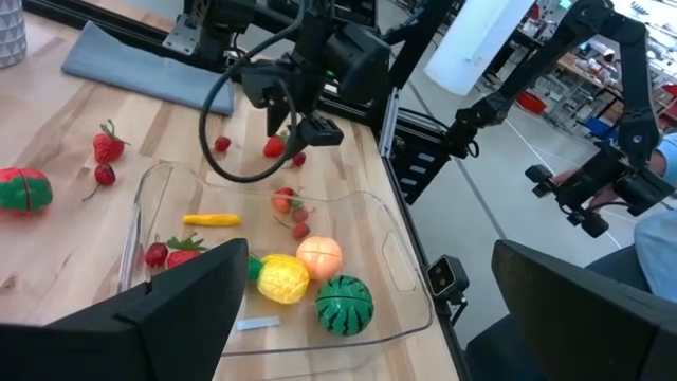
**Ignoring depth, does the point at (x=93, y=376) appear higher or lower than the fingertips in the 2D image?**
Lower.

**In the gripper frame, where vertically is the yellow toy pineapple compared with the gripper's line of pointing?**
Down by 148 millimetres.

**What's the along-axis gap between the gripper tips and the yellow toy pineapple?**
Approximately 203 millimetres.

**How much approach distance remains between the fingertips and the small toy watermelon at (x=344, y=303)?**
Approximately 191 millimetres.

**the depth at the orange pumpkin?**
Approximately 388 millimetres.

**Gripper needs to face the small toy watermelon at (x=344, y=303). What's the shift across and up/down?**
Left by 8 millimetres, down by 166 millimetres.

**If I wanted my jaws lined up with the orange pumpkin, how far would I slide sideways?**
Left by 36 millimetres.

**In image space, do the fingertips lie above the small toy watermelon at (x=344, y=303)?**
Yes.

